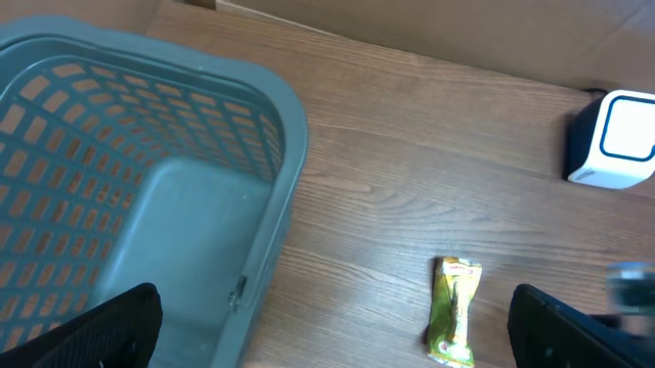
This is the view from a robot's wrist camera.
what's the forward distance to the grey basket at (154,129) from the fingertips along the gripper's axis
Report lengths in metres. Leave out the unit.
0.339
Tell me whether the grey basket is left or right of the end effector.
left
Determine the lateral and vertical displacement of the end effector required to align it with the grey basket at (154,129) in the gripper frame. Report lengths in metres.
0.224 left and 0.050 down
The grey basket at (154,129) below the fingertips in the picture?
no
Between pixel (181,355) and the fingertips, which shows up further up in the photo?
the fingertips
